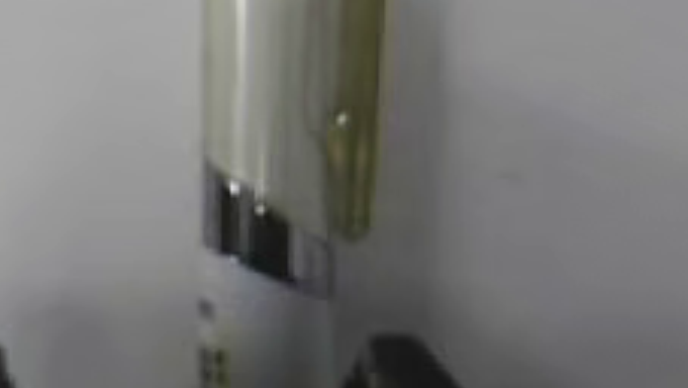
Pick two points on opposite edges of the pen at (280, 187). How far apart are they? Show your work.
Actual span ≈ 1.5 cm
Endpoints: (203, 187), (369, 189)
Apparent span = sqrt((369 - 203)^2 + (189 - 187)^2) = 166 px
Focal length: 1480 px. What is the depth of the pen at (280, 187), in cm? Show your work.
Distance from the camera = focal length * actual span / apparent span = 1480 * 1.5 / 166 = 13.4 cm
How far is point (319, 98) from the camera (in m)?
0.126
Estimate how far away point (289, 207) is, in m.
0.125
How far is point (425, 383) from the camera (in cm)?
10.7
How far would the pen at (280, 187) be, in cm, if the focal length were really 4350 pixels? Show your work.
Distance from the camera = focal length * actual span / apparent span = 4350 * 1.5 / 166 = 39.3 cm
